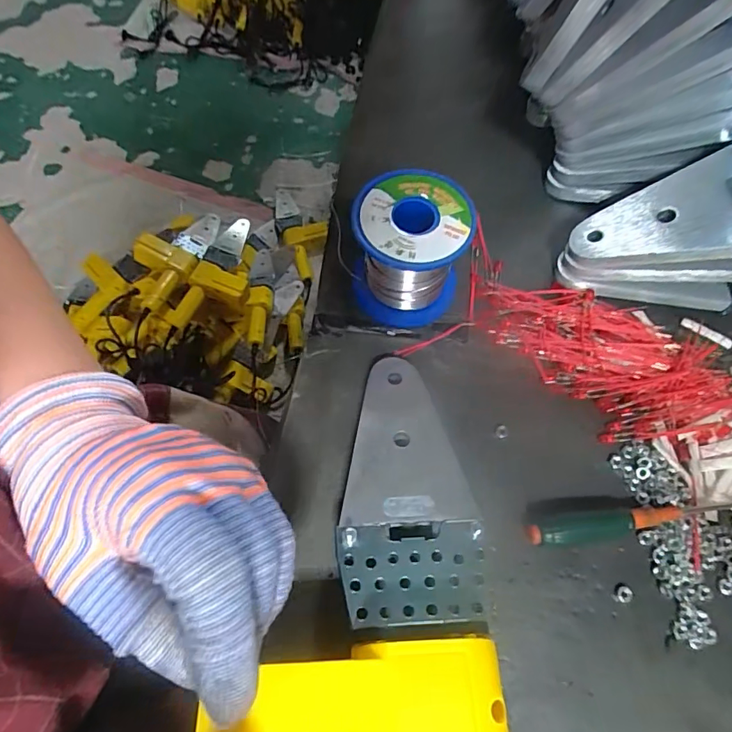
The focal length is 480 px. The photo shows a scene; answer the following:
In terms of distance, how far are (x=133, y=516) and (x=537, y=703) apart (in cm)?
19.8

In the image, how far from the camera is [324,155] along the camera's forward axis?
4.654 feet

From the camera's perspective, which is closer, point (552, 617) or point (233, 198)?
point (552, 617)

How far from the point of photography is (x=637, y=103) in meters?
0.270

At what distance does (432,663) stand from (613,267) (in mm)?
235

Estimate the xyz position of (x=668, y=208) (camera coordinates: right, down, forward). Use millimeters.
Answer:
(171, -89, 270)

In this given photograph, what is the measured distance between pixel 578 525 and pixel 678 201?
188 mm

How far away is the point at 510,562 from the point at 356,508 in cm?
8.4

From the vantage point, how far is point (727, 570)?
0.241 meters

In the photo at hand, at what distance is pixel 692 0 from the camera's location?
0.731 ft

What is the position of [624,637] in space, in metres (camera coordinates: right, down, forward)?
(0.124, 0.131, 0.230)

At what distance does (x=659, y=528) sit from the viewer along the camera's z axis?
0.245 metres

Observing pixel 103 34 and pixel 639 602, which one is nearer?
pixel 639 602

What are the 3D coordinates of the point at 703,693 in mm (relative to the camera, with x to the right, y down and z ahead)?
(156, 151, 221)

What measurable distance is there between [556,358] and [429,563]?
143 millimetres

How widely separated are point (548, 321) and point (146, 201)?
1.367 metres

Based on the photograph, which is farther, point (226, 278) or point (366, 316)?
point (226, 278)

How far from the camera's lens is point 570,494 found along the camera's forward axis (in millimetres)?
256

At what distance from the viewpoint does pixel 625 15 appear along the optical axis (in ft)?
0.771

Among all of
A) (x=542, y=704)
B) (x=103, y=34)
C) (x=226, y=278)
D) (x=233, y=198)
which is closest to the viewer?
(x=542, y=704)

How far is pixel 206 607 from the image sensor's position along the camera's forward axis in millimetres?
136

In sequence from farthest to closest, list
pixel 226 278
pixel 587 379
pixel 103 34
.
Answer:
1. pixel 103 34
2. pixel 226 278
3. pixel 587 379

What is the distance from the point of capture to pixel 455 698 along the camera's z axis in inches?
6.82
